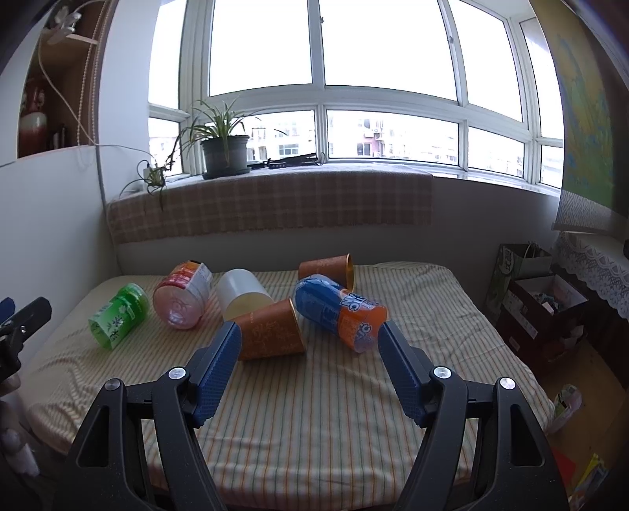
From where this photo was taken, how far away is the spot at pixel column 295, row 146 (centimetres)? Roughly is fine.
123 centimetres
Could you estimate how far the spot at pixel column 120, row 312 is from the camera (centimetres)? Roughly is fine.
29 centimetres
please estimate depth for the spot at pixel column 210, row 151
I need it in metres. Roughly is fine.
0.59 metres
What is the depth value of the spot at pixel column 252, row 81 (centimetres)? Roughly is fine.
103 centimetres
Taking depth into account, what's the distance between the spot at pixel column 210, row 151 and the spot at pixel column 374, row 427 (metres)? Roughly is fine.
0.70 metres
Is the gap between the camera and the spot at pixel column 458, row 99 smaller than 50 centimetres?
no
